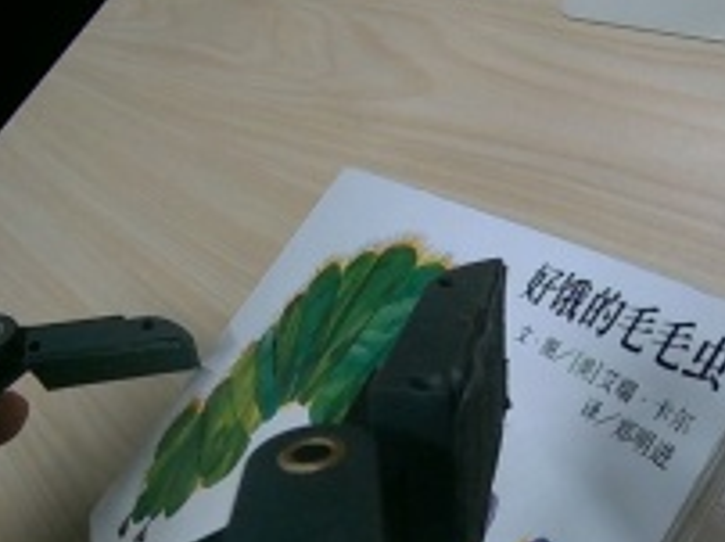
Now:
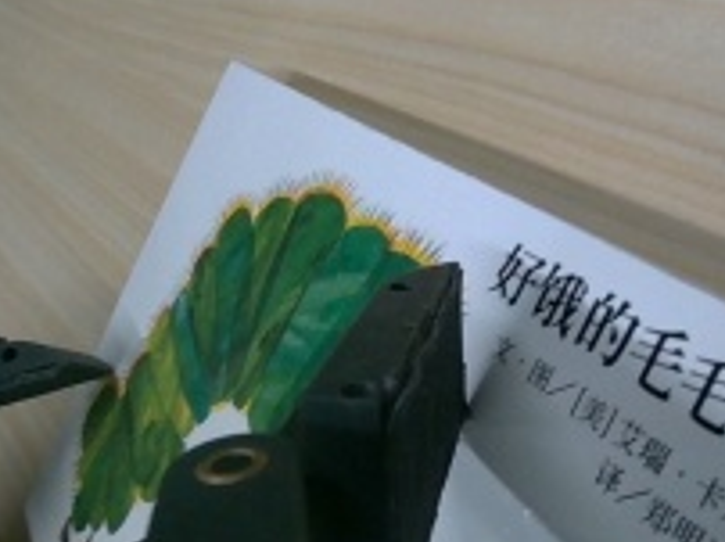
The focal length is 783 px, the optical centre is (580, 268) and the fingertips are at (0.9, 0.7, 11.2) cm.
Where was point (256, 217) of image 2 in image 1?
[344, 268]
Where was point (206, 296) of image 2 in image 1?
[290, 329]
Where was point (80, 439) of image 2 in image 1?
[154, 452]
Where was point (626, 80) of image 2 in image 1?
[666, 179]
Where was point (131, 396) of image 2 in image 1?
[208, 411]
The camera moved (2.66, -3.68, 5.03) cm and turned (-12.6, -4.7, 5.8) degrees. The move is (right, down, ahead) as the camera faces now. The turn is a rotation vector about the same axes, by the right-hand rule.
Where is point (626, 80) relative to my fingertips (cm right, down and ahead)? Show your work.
Match in image 1: (666, 179)
Lens distortion: small
Corrected for the turn = (666, 179) rotated by (12.6, 4.7, -5.8) degrees = (719, -17)
Shift in y = -17 - 80 = -97 px
Pixels from centre = -17 - 268 = -285 px
Depth = (focal length * move down - pixels from centre * move ahead) / shift = (783 * (-3.68) - (-285) * 5.03) / (-97) = (-2881.44 - (-1433.55)) / (-97) = -1447.89 / (-97) = 14.9 cm
Right of the camera = (x - centre x) * depth / focal length = (626 - 580) * 14.9 / 783 = 0.9 cm
Down from the camera = (y - centre y) * depth / focal length = (80 - 268) * 14.9 / 783 = -3.6 cm
Offset = (right, down, depth) - fingertips = (0.9, -3.6, 14.9) - (0.9, 0.7, 11.2) = (0.0, -4.3, 3.7) cm
Between the fingers? no
